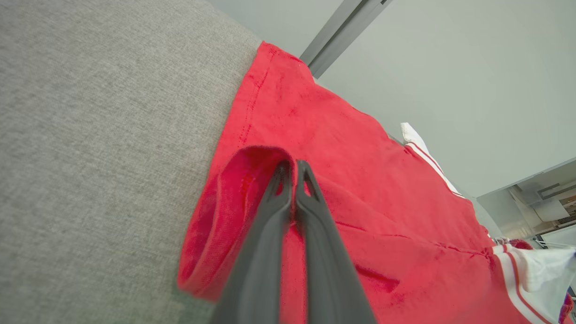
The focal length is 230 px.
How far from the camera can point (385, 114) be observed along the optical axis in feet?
2.27

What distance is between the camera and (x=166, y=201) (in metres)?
0.11

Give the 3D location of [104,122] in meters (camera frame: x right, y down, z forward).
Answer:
(-0.091, -0.020, 0.109)

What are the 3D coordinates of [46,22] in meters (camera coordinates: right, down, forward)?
(-0.136, -0.079, 0.116)

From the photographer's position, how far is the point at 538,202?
3502 mm

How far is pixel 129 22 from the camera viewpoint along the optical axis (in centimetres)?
15.2

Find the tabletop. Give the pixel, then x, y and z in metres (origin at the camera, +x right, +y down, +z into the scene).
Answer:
[80, 135], at (-0.096, -0.012, 0.101)

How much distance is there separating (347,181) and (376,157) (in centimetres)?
7.9

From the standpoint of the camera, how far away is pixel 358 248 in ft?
0.51

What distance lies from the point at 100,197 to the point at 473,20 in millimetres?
717

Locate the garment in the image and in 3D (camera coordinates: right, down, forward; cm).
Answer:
[351, 148], at (6.6, -1.4, 23.4)

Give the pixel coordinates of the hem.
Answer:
(229, 190)

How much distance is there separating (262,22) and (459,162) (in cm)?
84.2

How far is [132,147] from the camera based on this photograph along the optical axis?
11.1 cm

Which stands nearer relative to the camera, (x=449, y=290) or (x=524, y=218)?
(x=449, y=290)

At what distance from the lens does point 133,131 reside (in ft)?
0.38

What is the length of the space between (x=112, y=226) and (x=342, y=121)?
22.2 cm

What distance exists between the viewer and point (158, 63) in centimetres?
14.8

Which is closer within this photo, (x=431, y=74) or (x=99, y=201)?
(x=99, y=201)

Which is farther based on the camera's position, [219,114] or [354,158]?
[354,158]
